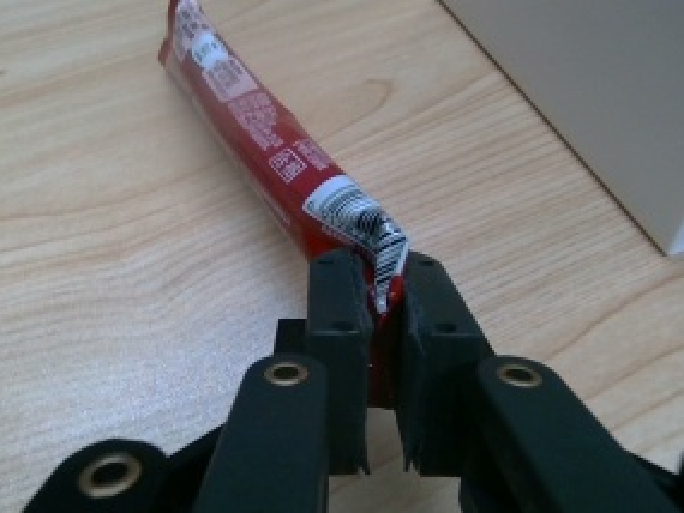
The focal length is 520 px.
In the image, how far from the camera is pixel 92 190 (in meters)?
0.146

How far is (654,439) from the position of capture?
11.4 centimetres

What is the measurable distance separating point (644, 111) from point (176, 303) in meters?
0.123

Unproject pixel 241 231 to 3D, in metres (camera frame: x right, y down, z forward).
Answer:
(-0.027, -0.007, 0.140)

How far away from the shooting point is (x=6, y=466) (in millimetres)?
107

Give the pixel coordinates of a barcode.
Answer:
[356,219]

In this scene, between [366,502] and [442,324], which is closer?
[442,324]

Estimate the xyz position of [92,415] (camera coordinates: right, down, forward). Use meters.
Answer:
(-0.056, 0.036, 0.113)

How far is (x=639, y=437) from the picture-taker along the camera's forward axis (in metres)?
0.114

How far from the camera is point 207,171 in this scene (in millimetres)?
151

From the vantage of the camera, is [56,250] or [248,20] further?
[248,20]

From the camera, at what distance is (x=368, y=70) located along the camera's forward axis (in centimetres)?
17.5

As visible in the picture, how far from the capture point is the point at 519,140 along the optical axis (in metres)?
0.160

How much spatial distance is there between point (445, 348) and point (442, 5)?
15.9 cm

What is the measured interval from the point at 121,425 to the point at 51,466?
0.052 feet

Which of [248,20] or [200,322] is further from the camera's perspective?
[248,20]

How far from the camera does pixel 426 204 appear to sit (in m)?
0.146

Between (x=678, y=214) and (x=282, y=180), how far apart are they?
3.85 inches
